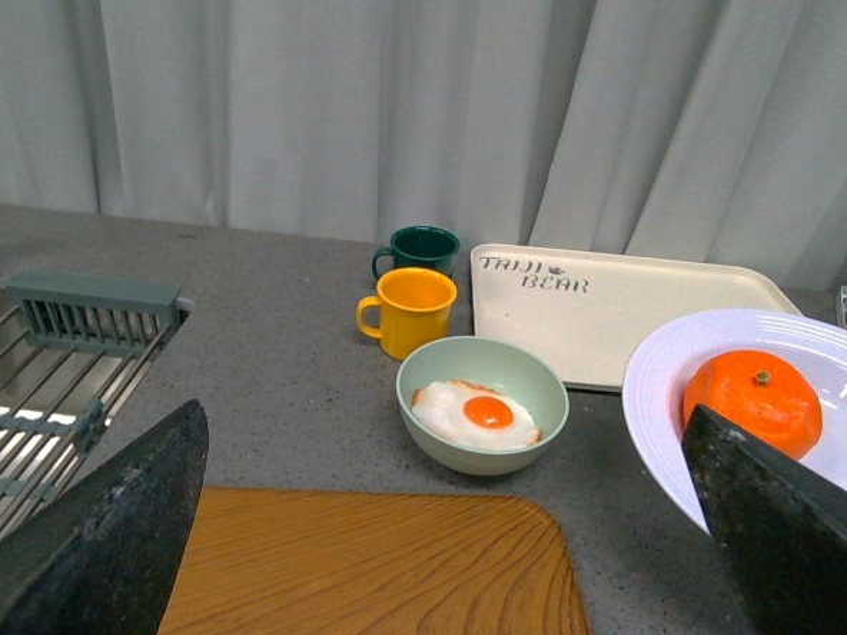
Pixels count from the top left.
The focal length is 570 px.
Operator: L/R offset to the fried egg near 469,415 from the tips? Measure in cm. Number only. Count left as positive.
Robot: -5.6
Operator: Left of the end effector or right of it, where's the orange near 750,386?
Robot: right
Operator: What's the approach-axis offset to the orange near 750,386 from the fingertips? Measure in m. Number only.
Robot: 0.209
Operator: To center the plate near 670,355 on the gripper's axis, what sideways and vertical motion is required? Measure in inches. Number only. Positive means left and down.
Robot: -7.2, 5.9
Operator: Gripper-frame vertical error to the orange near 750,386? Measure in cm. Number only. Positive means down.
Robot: 15.0
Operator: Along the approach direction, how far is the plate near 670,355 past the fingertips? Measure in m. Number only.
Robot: 0.245
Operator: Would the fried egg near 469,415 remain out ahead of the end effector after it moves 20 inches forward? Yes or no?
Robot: No.
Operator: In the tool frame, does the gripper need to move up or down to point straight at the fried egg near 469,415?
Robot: down
